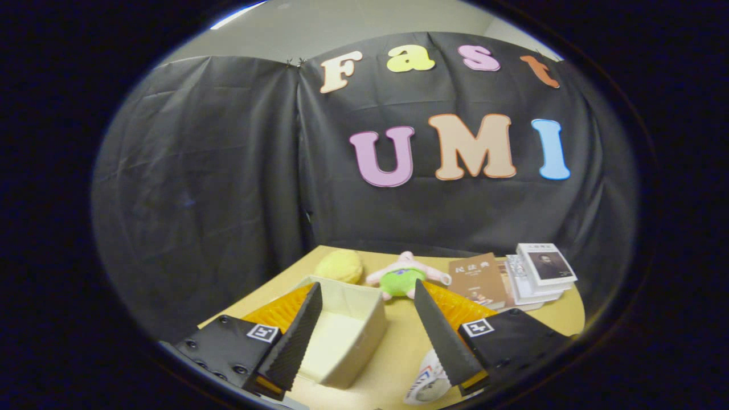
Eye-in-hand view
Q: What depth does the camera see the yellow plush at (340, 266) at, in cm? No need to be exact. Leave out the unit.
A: 58
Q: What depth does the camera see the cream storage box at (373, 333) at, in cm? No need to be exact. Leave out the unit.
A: 29
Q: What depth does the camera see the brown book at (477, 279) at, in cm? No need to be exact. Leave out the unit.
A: 45
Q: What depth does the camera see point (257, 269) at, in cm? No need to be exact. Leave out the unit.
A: 75
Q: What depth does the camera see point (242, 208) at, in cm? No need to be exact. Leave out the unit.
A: 70
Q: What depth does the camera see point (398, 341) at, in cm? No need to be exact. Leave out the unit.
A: 34
